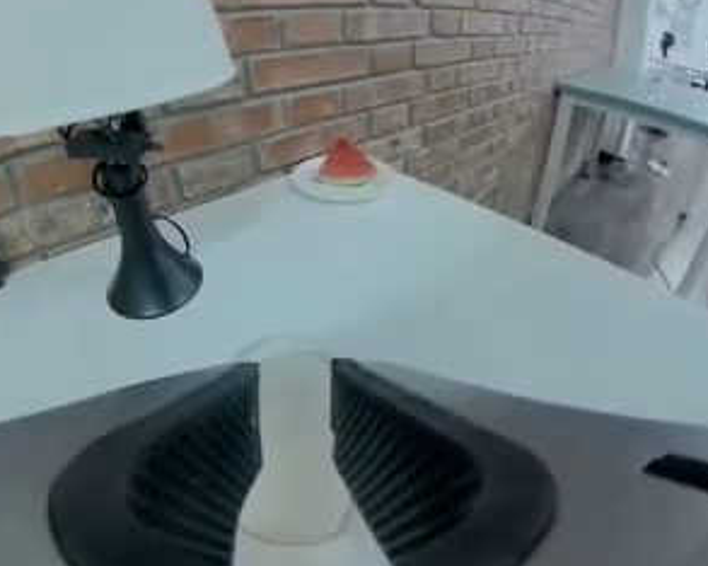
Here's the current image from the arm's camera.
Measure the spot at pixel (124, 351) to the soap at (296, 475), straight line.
6.8 inches

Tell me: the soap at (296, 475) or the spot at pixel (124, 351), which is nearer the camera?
the soap at (296, 475)

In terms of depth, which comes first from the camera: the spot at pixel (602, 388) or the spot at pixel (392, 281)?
the spot at pixel (602, 388)

